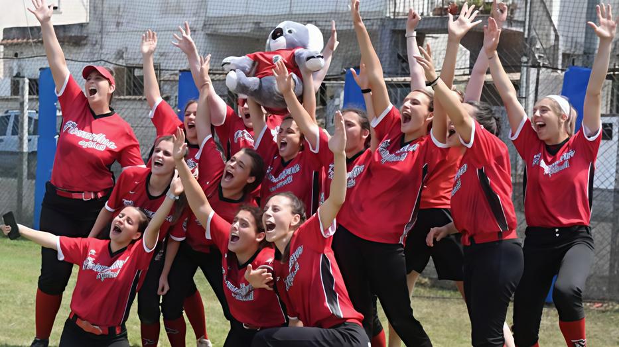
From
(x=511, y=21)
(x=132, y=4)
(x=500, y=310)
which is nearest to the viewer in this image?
(x=500, y=310)

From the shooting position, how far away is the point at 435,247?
9.91 m

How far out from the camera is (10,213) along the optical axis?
29.6ft

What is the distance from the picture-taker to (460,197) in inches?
338

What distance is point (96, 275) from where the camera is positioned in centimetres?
912

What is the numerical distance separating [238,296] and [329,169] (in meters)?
1.14

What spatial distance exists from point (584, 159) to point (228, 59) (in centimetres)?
234

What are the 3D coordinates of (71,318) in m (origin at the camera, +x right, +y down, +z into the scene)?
(-1.34, 0.82, 9.08)

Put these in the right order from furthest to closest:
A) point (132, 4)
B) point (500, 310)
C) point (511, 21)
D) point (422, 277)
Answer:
point (132, 4), point (511, 21), point (422, 277), point (500, 310)

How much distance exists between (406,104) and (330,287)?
139 centimetres

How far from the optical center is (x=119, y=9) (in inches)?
1359

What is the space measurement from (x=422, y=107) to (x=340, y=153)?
50.0 inches

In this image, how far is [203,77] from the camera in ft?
32.3

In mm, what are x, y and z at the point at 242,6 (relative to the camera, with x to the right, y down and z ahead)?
(-1406, -3501, 33687)

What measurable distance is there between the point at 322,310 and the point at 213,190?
2.15 m

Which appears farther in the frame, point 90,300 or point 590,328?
point 590,328

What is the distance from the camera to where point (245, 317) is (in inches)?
331

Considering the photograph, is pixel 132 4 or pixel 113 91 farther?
pixel 132 4

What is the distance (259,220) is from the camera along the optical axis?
8.38 meters

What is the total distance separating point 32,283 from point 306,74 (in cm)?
590

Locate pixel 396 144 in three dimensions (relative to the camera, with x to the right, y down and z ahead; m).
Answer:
(0.47, -0.16, 8.70)

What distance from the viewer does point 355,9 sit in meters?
8.85

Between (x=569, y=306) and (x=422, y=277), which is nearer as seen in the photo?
(x=569, y=306)
